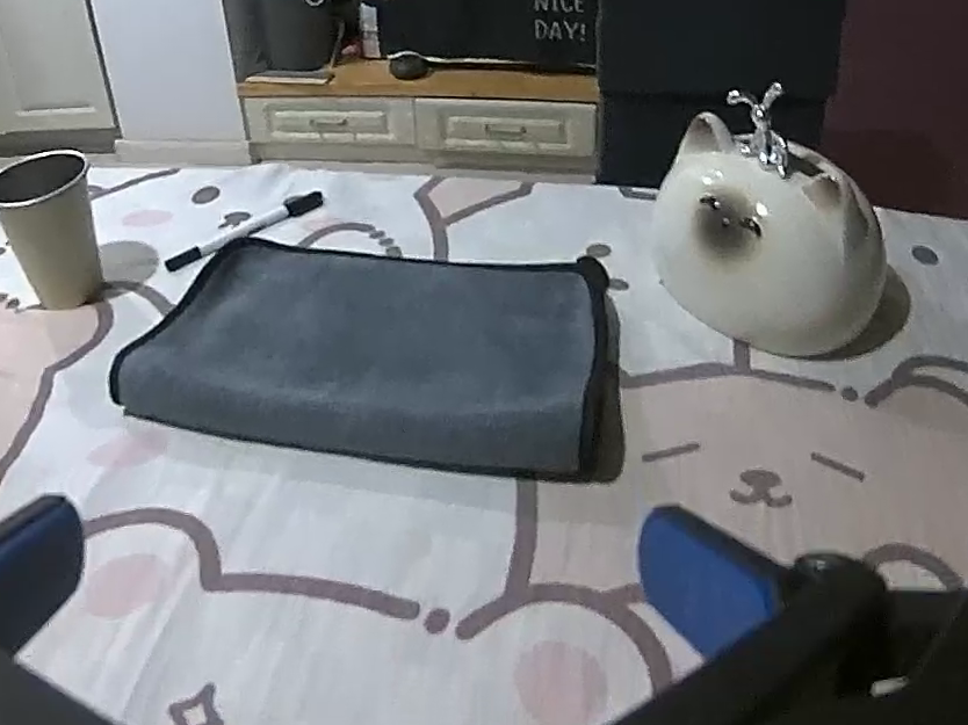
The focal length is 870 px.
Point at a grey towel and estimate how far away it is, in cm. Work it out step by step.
Location: (385, 357)
Edges: (141, 338), (611, 370)
Apparent size = √((611 - 141)² + (370 - 338)²) = 471 px
Physical size ≈ 30.1 cm
Distance = focal length × physical size / apparent size = 870 × 30.1 / 471 = 55.6 cm
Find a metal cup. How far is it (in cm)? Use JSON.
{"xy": [44, 201], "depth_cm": 57.9}
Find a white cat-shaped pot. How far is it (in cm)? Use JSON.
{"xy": [766, 238], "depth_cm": 48.7}
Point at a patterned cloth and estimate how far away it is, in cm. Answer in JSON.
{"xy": [262, 594], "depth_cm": 41.8}
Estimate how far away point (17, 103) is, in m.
2.637
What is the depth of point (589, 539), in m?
0.423
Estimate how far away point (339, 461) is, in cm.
48.8
